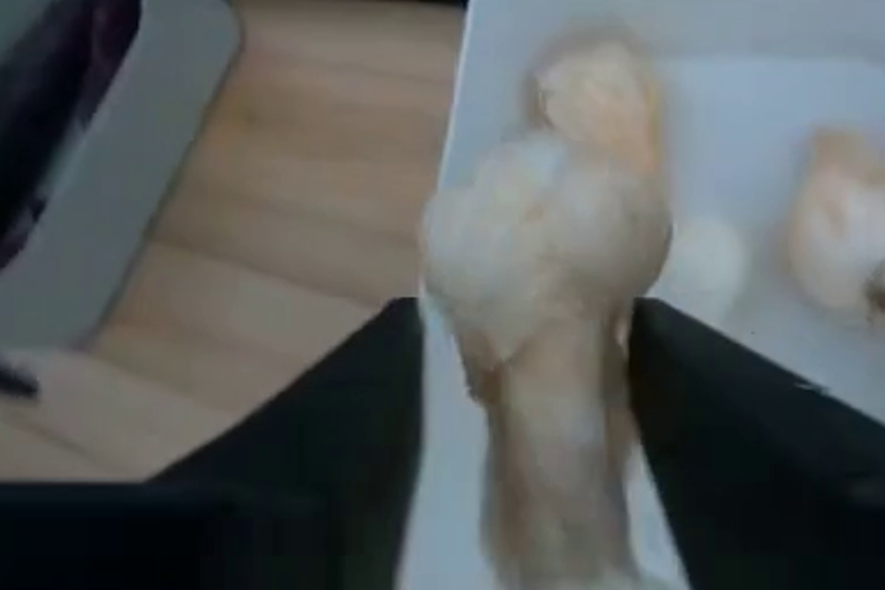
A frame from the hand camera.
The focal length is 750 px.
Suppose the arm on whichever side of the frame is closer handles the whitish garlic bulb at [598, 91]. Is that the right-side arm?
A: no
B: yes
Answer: B: yes
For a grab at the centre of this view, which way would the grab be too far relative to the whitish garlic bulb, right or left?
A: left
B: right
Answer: A: left
